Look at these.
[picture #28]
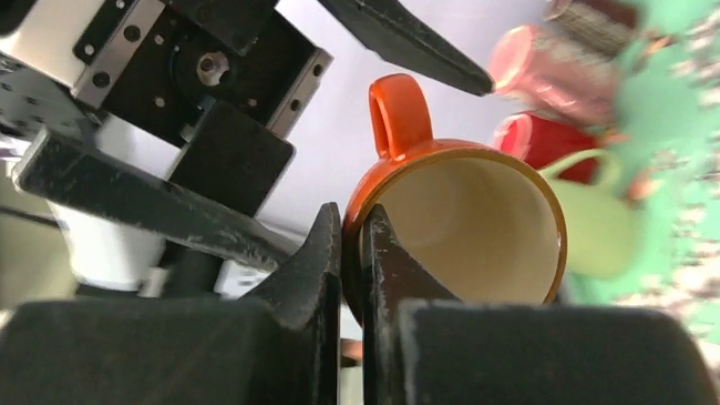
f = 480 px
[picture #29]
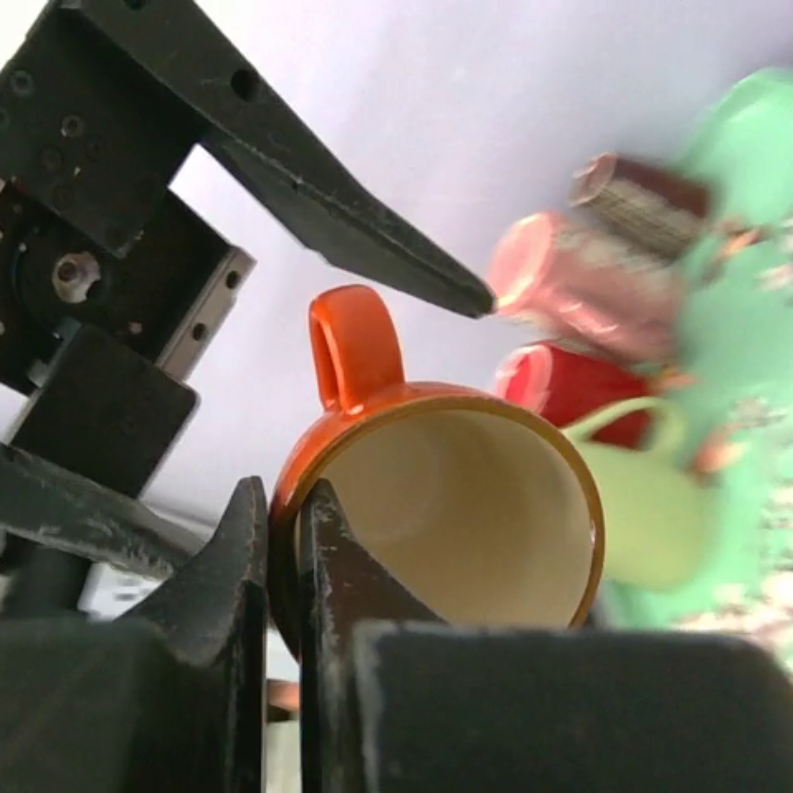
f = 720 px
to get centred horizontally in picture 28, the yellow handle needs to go left.
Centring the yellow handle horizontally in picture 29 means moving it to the left.
